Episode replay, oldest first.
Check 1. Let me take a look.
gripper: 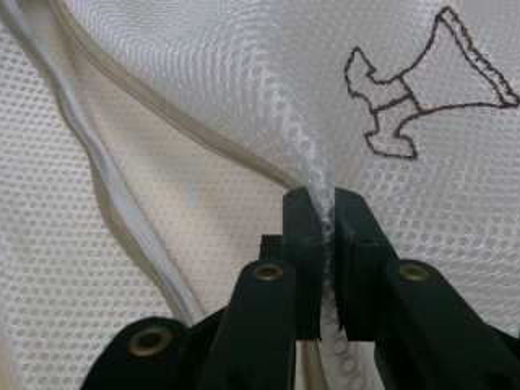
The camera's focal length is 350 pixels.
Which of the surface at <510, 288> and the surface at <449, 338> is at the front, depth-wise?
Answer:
The surface at <449, 338>
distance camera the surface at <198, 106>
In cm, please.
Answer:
13.8 cm
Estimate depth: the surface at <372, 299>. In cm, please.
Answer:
7.5 cm
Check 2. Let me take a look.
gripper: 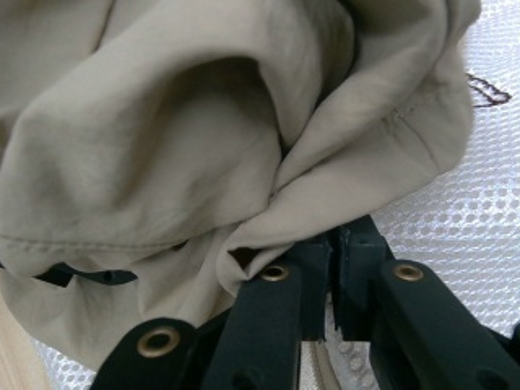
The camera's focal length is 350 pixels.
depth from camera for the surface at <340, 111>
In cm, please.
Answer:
7.2 cm
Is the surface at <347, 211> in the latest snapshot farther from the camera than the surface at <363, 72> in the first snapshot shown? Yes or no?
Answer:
No
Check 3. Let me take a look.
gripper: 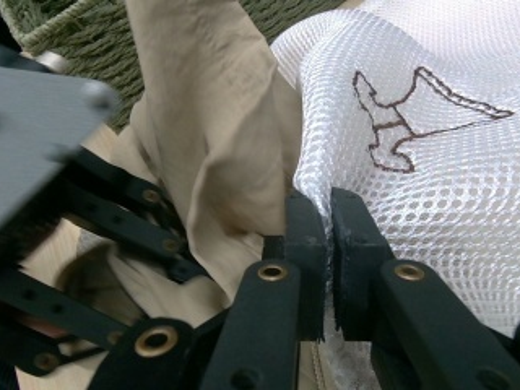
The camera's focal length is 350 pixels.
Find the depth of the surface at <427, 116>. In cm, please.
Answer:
17.2 cm
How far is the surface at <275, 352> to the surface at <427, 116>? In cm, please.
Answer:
15.8 cm
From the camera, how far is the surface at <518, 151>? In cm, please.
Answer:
13.6 cm
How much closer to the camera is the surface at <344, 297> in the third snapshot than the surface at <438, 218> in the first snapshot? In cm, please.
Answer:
4.1 cm
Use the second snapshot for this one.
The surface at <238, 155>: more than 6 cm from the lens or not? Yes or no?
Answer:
Yes
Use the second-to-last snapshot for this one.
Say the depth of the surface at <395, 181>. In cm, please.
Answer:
8.1 cm
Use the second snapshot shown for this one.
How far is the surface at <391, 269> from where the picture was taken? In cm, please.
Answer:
6.9 cm
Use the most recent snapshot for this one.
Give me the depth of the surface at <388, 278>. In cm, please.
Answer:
7.0 cm
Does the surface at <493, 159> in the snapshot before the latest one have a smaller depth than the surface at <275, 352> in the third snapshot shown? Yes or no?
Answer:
No
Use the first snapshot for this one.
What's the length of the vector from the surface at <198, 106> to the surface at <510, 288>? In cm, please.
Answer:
12.9 cm
